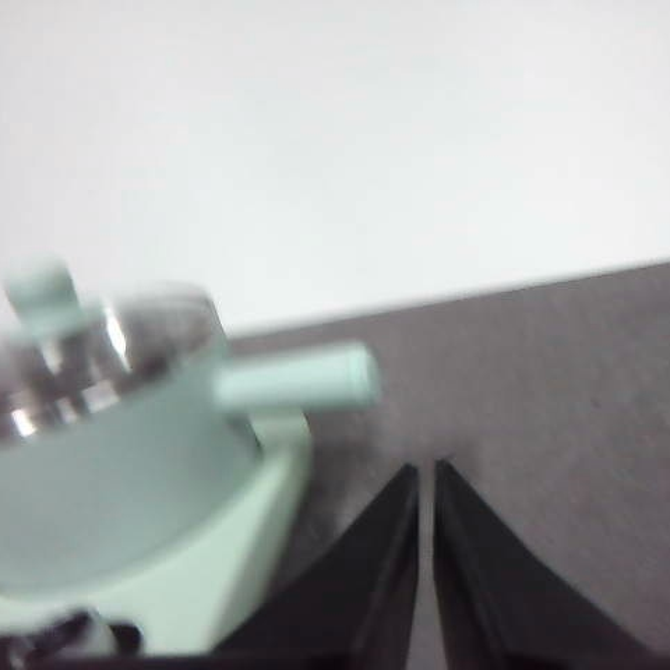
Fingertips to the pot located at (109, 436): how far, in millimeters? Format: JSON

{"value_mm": 215}

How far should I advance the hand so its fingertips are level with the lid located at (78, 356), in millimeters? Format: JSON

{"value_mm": 175}

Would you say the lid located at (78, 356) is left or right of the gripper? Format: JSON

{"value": "left"}

